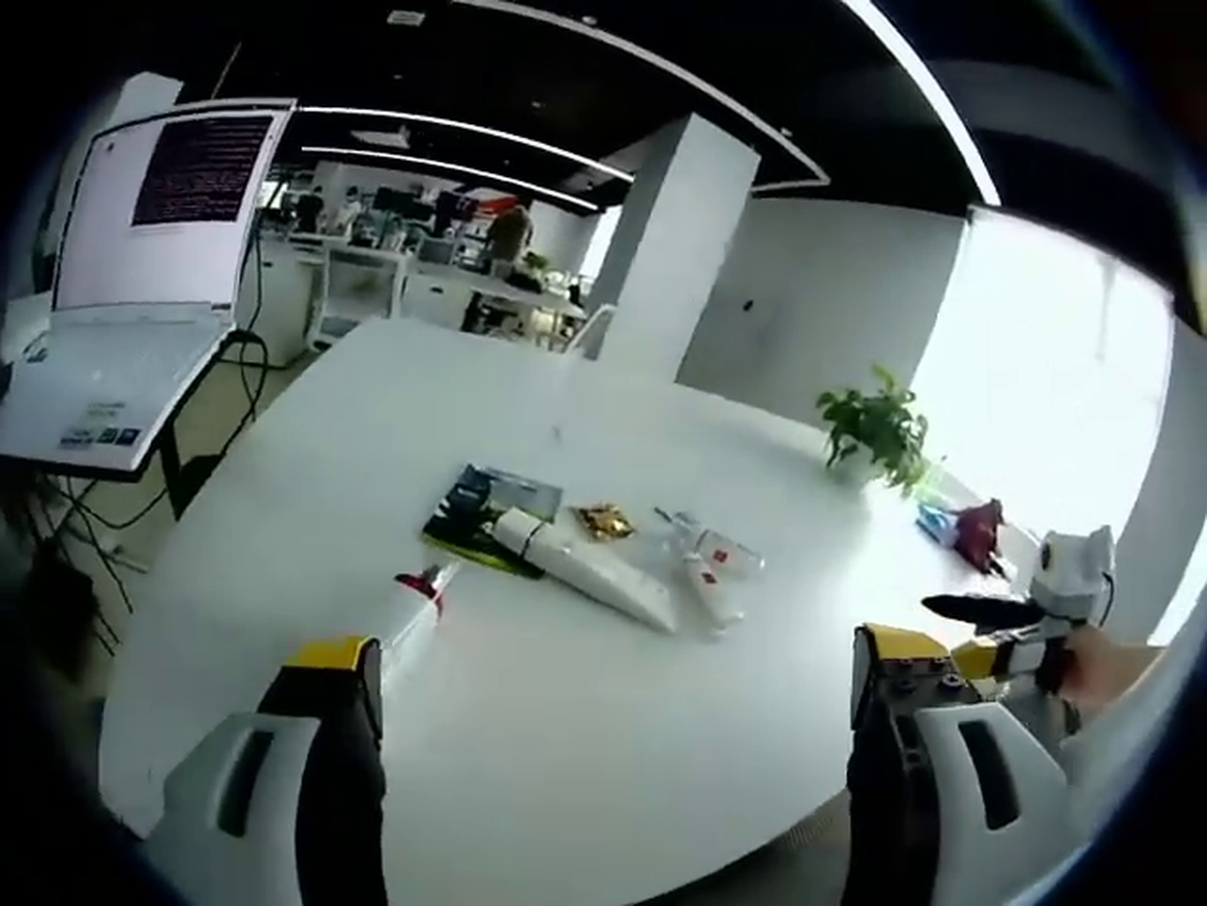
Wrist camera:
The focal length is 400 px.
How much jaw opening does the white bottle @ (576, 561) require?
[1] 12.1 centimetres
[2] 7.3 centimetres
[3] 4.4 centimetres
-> [3] 4.4 centimetres
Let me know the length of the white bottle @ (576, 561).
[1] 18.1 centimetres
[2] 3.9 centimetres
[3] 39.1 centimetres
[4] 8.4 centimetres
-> [1] 18.1 centimetres
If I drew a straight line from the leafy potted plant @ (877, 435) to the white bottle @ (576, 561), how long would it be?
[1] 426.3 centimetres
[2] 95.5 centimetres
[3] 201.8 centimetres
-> [2] 95.5 centimetres
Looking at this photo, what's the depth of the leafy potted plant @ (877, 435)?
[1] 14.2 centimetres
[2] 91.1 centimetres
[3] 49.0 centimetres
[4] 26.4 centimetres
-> [2] 91.1 centimetres
